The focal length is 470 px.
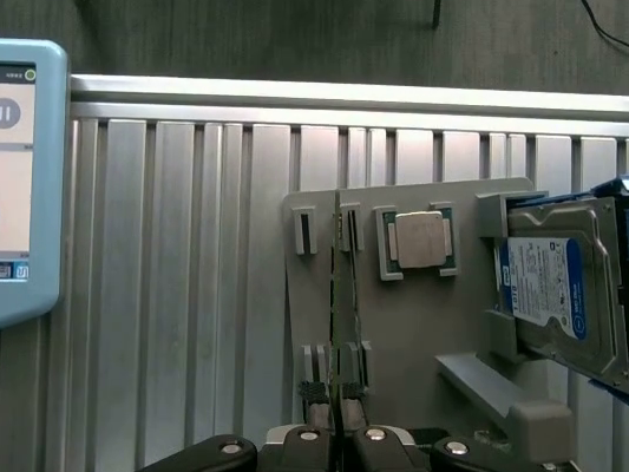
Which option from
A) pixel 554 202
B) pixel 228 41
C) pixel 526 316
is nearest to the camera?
pixel 554 202

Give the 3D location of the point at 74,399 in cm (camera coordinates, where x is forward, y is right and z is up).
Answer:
(37.5, -19.4, -13.3)

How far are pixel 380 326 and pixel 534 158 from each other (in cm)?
19.5

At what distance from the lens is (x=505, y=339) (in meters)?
0.356

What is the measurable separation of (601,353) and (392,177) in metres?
0.199

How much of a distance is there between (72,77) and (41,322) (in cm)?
20.3

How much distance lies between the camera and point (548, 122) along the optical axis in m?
0.394

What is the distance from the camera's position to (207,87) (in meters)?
0.380

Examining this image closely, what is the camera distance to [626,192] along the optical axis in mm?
240

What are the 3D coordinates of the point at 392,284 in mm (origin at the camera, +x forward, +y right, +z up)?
(379, 63, -40)

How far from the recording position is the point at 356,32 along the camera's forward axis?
1.251 m

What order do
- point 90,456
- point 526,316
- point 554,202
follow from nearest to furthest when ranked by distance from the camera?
1. point 554,202
2. point 526,316
3. point 90,456

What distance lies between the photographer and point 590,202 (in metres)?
0.256

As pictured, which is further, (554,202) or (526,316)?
(526,316)

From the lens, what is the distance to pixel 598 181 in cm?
39.6

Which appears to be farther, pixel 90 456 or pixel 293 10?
pixel 293 10

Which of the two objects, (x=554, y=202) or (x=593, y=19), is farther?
(x=593, y=19)

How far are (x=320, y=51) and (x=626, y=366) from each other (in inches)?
45.74

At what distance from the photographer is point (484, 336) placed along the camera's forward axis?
384 mm

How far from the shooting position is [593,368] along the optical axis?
10.37 inches

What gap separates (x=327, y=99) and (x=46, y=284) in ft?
0.863

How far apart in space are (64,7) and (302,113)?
1163mm

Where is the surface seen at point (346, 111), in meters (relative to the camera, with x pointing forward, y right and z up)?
(0.388, 0.027, 0.105)
